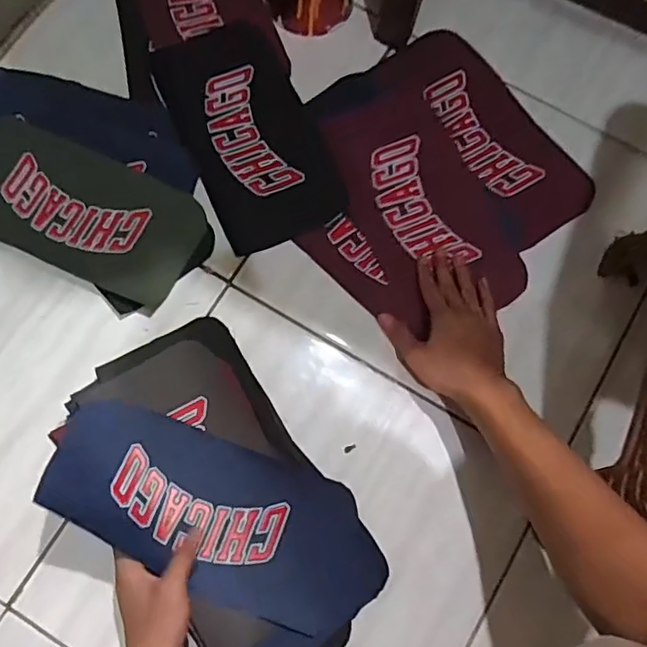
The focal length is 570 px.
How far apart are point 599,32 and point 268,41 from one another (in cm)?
41.6

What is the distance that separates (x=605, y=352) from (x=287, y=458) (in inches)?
14.20

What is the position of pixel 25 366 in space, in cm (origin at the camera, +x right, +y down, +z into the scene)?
(-31.9, 4.7, 57.6)

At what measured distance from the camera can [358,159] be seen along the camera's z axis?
705 mm

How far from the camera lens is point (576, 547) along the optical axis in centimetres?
41.0

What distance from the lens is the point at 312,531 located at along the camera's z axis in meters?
0.527

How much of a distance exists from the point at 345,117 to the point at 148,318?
0.339 meters

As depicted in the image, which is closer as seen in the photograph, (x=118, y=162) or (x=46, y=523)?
(x=46, y=523)

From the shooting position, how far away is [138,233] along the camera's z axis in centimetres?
63.9

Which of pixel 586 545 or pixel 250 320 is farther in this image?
pixel 250 320

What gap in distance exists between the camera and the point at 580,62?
78.7cm

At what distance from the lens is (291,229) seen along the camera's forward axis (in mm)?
662

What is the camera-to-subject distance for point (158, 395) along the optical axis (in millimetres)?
557

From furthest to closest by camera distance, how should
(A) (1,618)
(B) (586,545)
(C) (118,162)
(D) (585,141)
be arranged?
1. (D) (585,141)
2. (C) (118,162)
3. (A) (1,618)
4. (B) (586,545)

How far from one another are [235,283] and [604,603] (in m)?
0.446

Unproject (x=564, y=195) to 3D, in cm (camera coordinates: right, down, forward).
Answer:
(27.2, -14.0, 71.0)

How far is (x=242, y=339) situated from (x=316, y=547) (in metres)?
0.220

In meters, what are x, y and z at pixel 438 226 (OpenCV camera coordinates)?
(0.126, -0.104, 0.681)

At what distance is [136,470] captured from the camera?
0.520 meters

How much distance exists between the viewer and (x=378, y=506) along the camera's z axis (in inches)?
21.97

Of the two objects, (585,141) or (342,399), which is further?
(585,141)

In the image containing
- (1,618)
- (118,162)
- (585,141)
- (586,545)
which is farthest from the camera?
(585,141)

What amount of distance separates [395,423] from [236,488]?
0.177m
